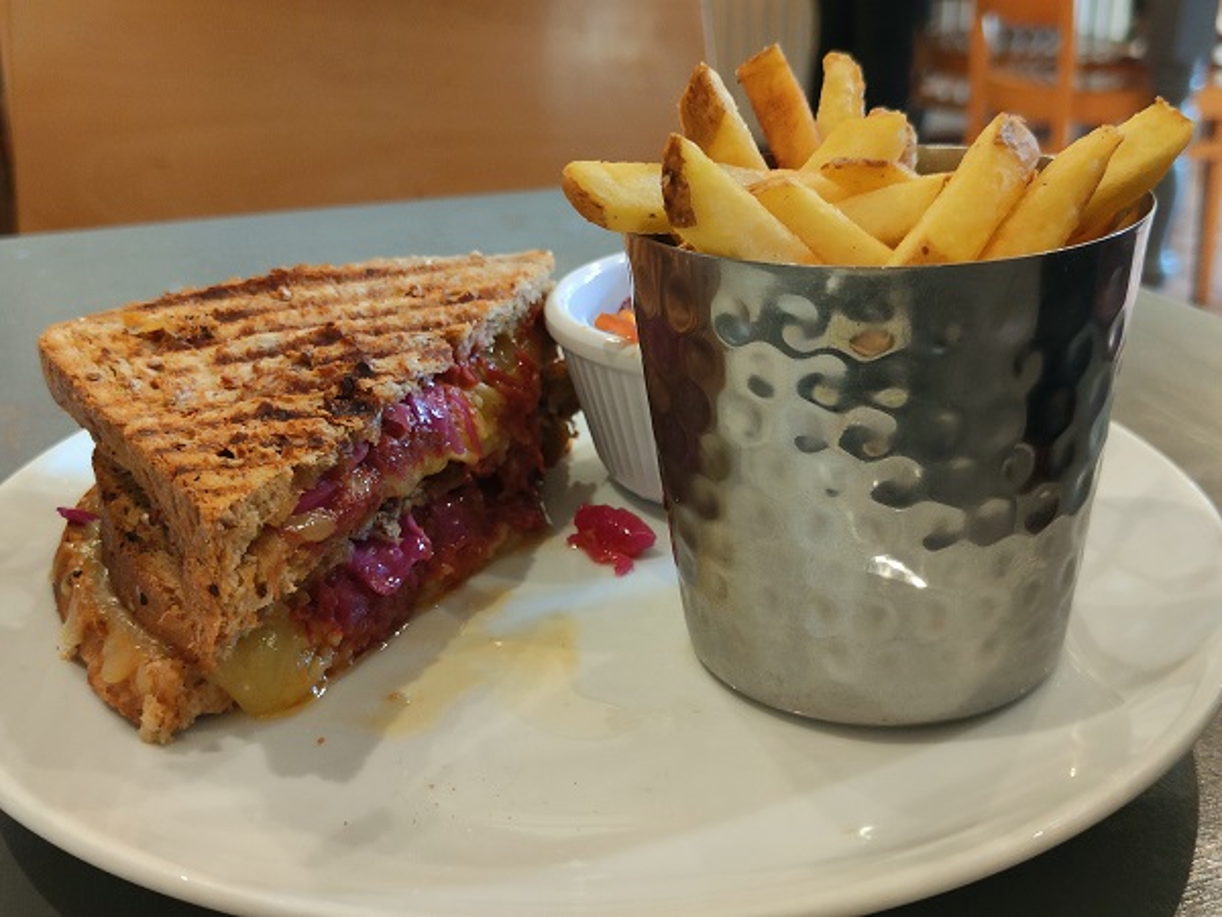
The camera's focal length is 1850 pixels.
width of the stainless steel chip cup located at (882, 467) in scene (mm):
83
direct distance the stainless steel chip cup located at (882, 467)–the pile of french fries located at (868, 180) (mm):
47
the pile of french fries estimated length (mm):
92
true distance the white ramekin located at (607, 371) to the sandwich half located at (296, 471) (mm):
81
